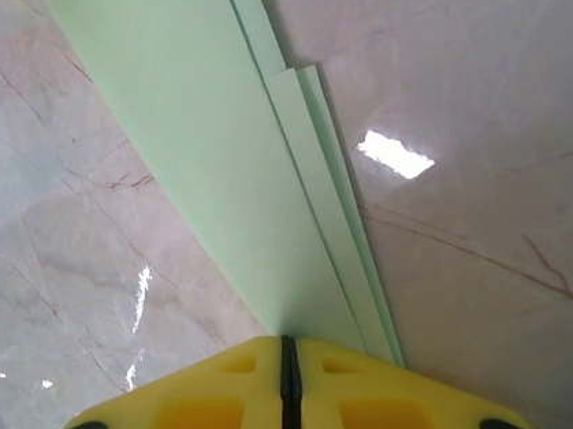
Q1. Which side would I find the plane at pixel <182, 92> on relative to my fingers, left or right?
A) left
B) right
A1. A

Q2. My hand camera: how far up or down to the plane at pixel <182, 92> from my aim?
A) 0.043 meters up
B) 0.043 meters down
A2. A

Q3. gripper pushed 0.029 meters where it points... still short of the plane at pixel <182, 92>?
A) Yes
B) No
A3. B

